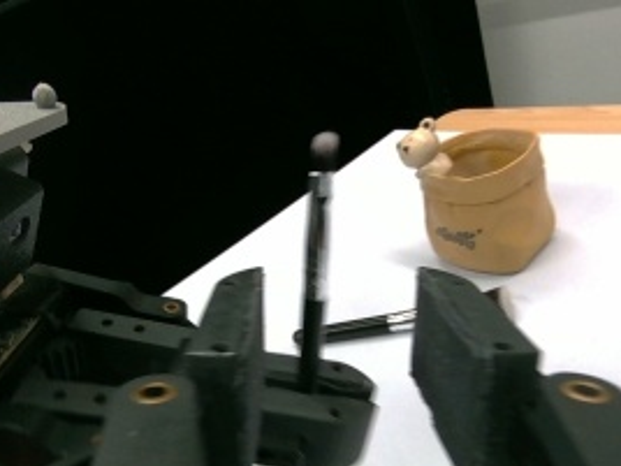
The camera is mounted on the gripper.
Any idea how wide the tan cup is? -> My estimate is 3.0 in.
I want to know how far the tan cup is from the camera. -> The camera is 12.1 in from the tan cup.
